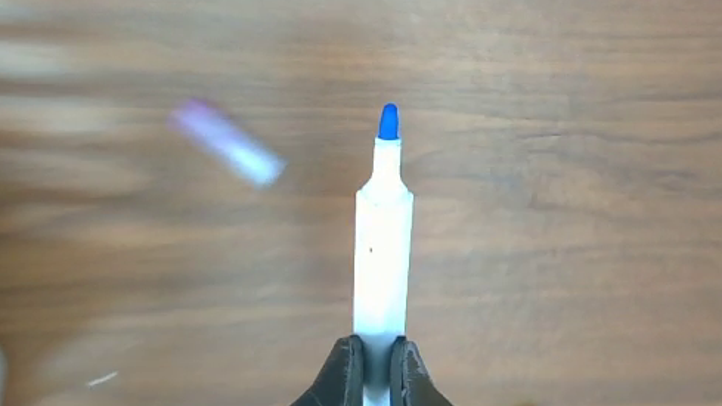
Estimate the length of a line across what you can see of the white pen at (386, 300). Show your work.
True span: about 1.2 cm
Endpoints: (355, 299), (405, 301)
Apparent span = sqrt((405 - 355)^2 + (301 - 299)^2) = 50 px
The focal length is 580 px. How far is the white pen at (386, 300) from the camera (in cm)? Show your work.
Depth = focal length * true span / apparent span = 580 * 1.2 / 50 = 13.9 cm
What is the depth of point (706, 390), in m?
0.27
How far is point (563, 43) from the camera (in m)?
0.22
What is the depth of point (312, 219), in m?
0.23
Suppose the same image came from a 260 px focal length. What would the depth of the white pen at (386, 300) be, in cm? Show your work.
Depth = focal length * true span / apparent span = 260 * 1.2 / 50 = 6.2 cm
